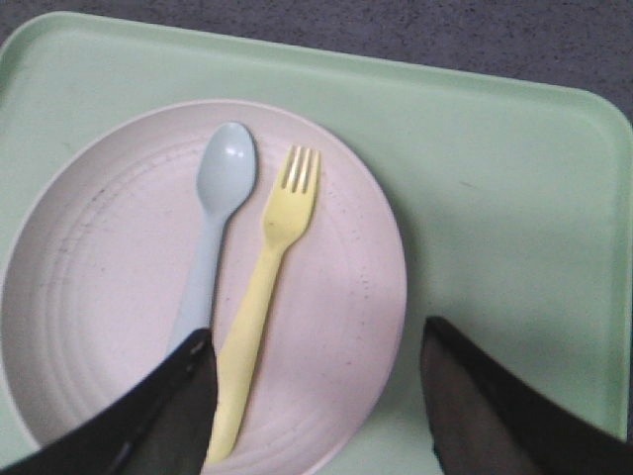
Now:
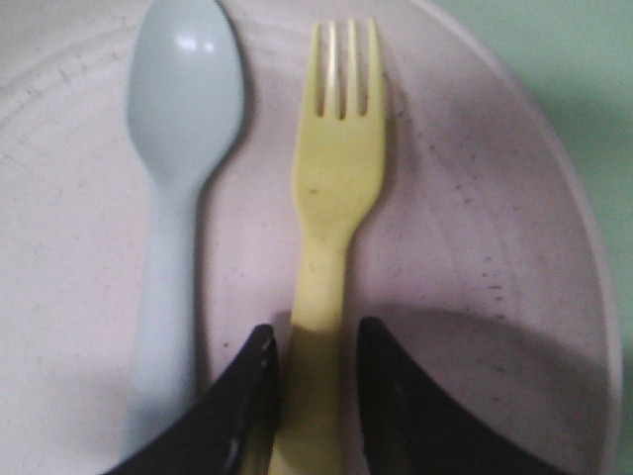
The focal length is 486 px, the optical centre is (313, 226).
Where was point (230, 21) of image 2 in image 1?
[253, 140]
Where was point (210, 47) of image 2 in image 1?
[241, 153]
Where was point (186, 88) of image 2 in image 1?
[227, 170]
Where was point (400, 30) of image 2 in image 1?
[331, 154]
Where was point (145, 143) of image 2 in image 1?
[203, 195]
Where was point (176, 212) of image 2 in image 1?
[213, 230]
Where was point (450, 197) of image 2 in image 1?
[351, 237]
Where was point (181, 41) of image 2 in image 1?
[228, 148]
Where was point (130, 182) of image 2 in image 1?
[192, 213]
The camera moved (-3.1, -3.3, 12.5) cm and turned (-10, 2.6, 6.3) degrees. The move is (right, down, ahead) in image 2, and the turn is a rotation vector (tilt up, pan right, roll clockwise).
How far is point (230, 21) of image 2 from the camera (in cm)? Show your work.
In image 1: (253, 140)
Lens distortion: small
Without the rotation = (253, 140) rotated by (10, -2.6, -6.3) degrees = (213, 57)
Shift in y = 57 − 21 = 36 px
Pixels from centre = 57 − 226 = -169 px
Depth = (focal length × move down − pixels from centre × move ahead) / shift = (486 × (-3.3) − (-169) × 12.5) / 36 = (-1603.8 − (-2112.5)) / 36 = 508.7 / 36 = 14.1 cm
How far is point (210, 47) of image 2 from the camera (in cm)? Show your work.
In image 1: (241, 153)
Lens distortion: small
Without the rotation = (241, 153) rotated by (10, -2.6, -6.3) degrees = (202, 72)
Shift in y = 72 − 47 = 25 px
Pixels from centre = 72 − 226 = -154 px
Depth = (focal length × move down − pixels from centre × move ahead) / shift = (486 × (-3.3) − (-154) × 12.5) / 25 = (-1603.8 − (-1925)) / 25 = 321.2 / 25 = 12.8 cm
